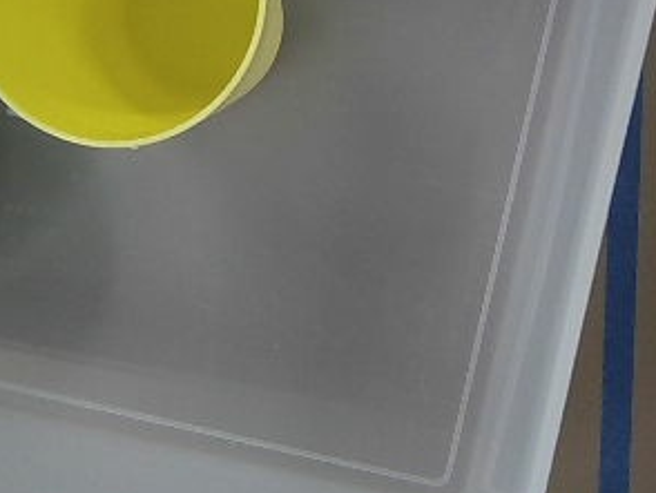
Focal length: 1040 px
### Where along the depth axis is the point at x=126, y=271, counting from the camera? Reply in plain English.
It's roughly 35.4 centimetres from the lens.

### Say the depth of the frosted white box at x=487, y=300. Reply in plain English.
That's 33.7 centimetres.

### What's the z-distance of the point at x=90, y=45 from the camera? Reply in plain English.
I'd say 31.9 centimetres.

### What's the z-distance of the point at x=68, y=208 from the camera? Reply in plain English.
The camera is 35.4 centimetres from the point at x=68, y=208.

